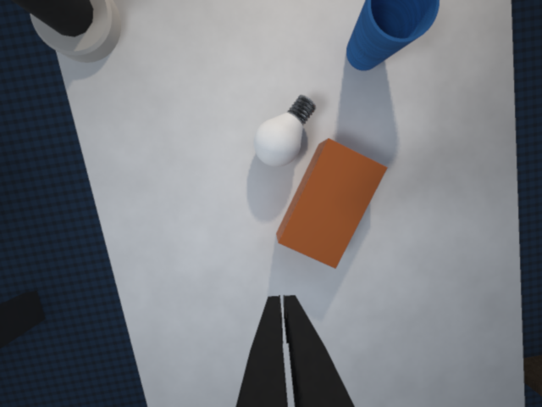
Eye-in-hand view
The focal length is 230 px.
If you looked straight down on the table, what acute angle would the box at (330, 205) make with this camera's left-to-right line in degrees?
About 65°

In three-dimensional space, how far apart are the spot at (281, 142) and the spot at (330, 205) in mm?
About 90 mm

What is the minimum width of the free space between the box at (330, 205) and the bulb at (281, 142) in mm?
About 21 mm

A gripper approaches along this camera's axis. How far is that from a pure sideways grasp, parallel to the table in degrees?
About 83°

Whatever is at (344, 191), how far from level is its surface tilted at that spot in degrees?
About 0°

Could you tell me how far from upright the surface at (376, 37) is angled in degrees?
About 7°

